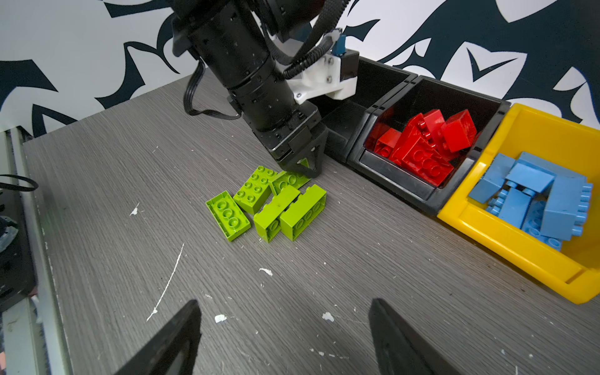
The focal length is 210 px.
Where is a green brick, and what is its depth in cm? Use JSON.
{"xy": [232, 220], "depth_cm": 26.6}
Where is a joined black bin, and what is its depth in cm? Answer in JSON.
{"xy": [428, 94], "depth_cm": 32.9}
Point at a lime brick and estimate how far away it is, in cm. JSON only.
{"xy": [267, 217], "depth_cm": 24.2}
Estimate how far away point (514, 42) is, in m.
0.40
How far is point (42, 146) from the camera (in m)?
0.40
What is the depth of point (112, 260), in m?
0.25
